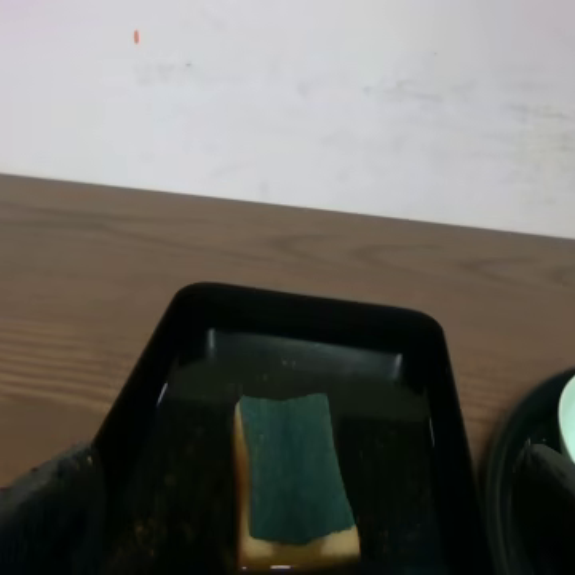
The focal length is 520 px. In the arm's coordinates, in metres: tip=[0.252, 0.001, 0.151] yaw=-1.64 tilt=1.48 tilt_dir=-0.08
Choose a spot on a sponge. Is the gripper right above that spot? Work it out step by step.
Sponge: pixel (294, 478)
Where the gripper would land: below the picture
Error right in the picture: about 0.009 m
Error up in the picture: about 0.103 m
Picture right, in the arm's axes = (cos(yaw), sin(yaw)) = (cos(-1.64), sin(-1.64)) = (-0.069, -0.998)
Picture up, in the arm's axes = (-sin(yaw), cos(yaw)) = (0.998, -0.069)
Move = error right * picture right + error up * picture up = 0.009 * (-0.069, -0.998) + 0.103 * (0.998, -0.069) = (0.102, -0.016) m
Goal = tip + move = (0.252, 0.001) + (0.102, -0.016) = (0.354, -0.015) m
Length of the move = sqrt(0.102^2 + (-0.016)^2) = 0.103 m
Lined up (within 0.02 m)? 0.103 >= 0.02, so no
